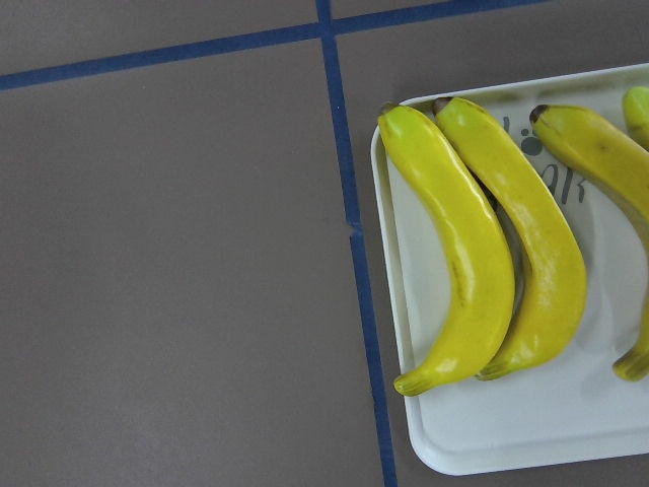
Depth reading at the surface at column 206, row 194? (in centimetres) ~33.5 cm.
I'd like the distance from the camera to the surface at column 39, row 46. (in centimetres) ~32.5 cm.
Depth estimate for the surface at column 367, row 284, please. (in centimetres) ~34.0 cm.
How far from the camera would you say the surface at column 270, row 392 is? (in centimetres) ~35.2 cm.
Tell me the distance from the camera to the surface at column 309, row 94. (in centimetres) ~32.3 cm.
Please tell me the depth of the surface at column 33, row 248 as seen from the camera. (in centimetres) ~34.4 cm.
camera to the surface at column 310, row 331 distance pls
(in centimetres) ~34.5 cm.
